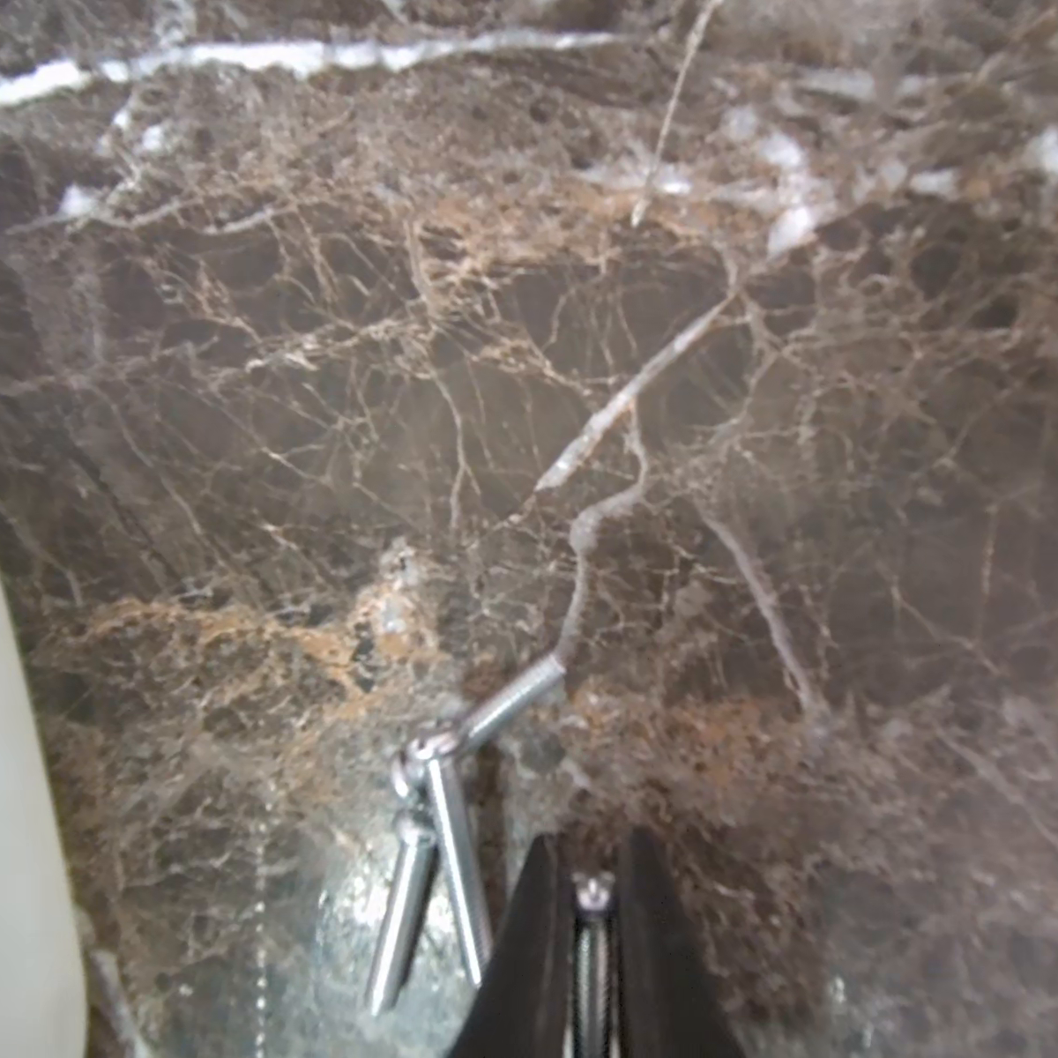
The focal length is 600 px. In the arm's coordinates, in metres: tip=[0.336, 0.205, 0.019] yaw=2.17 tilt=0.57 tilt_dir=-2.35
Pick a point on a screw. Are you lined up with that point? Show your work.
Screw: pixel (592, 892)
Going straight down, the gripper lands at: (587, 866)
Gap right in the image ~ 0.001 m
Gap up in the image ~ -0.003 m
Image right, in the arm's axes = (cos(yaw), sin(yaw)) = (cos(2.17), sin(2.17)) = (-0.564, 0.826)
Image up, in the arm's axes = (-sin(yaw), cos(yaw)) = (-0.826, -0.564)
Move = gap right * image right + gap up * image up = 0.001 * (-0.564, 0.826) + (-0.003) * (-0.826, -0.564) = (0.002, 0.003) m
New position = tip + move = (0.336, 0.205) + (0.002, 0.003) = (0.338, 0.208) m
Length of the move = sqrt(0.002**2 + 0.003**2) = 0.004 m
Lined up (within 0.02 m)? 0.004 < 0.02, so yes
